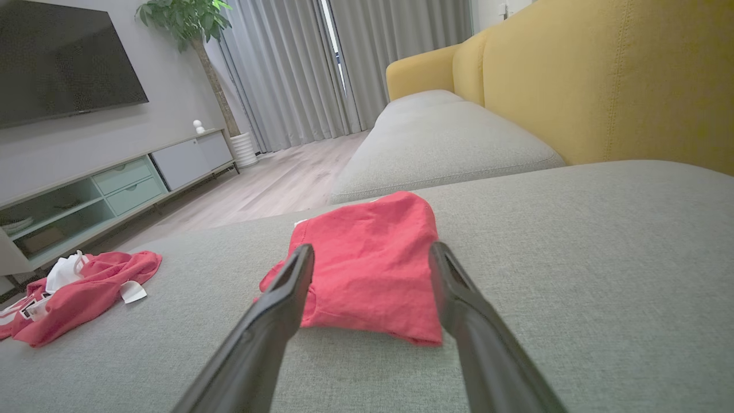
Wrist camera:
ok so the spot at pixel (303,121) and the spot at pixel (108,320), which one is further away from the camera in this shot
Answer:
That would be the spot at pixel (303,121).
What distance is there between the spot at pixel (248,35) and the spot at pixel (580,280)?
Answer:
Straight line: 4224 mm.
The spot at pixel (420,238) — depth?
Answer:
It's 240 mm away.
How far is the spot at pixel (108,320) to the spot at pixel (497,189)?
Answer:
Looks like 537 mm.
